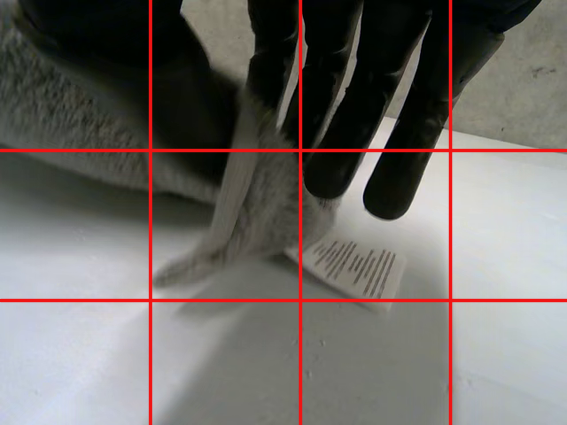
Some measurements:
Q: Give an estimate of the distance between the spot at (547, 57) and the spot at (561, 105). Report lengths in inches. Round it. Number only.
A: 3
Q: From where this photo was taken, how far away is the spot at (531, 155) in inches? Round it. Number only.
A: 19
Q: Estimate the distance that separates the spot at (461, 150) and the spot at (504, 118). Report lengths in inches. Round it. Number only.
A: 6
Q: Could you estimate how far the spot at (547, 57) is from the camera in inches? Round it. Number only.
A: 19
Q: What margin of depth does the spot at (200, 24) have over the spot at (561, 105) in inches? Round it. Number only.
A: 6
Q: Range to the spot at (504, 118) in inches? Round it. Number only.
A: 21
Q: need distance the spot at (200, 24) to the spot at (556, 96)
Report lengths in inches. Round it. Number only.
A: 24
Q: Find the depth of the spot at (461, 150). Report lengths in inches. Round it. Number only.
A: 18
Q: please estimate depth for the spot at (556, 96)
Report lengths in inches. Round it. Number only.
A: 20
